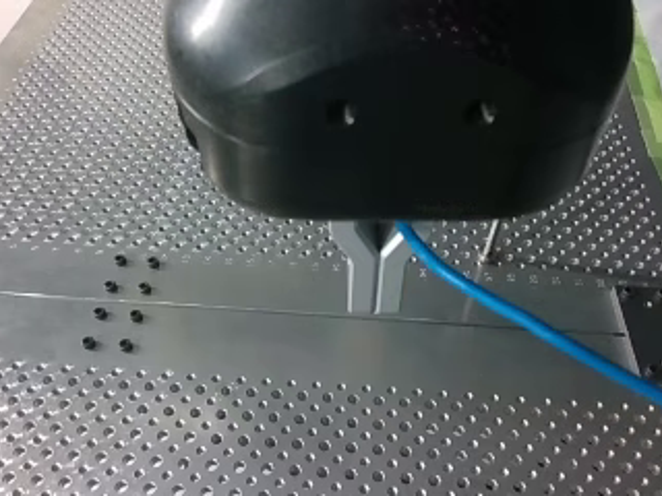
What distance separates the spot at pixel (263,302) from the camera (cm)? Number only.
54.8
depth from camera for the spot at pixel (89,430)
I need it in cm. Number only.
46.4
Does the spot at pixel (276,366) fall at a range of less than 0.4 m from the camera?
No.
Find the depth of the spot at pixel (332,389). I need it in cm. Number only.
49.2
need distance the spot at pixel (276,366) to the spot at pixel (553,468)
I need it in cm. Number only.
22.1
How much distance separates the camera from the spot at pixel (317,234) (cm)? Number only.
60.5
